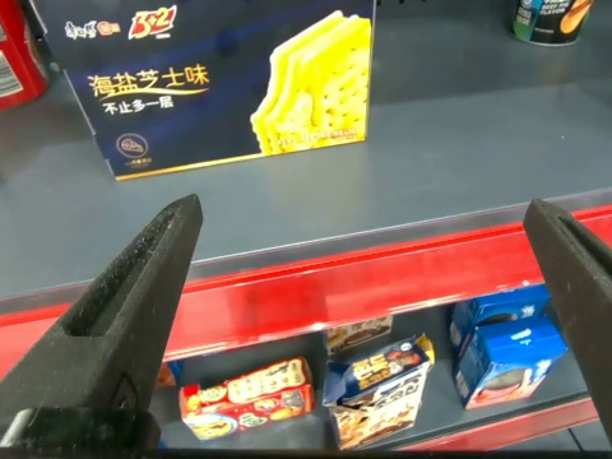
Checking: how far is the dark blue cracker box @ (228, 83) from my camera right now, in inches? 8.7 inches.
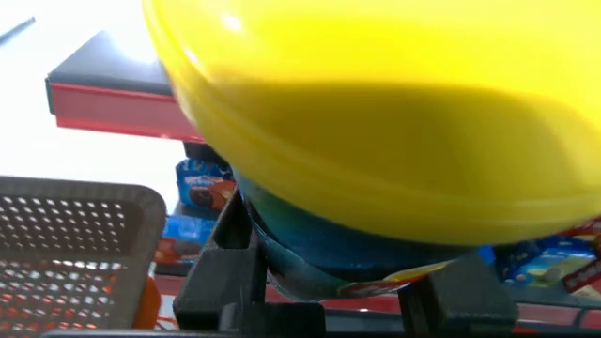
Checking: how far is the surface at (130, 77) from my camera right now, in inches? 10.5 inches.
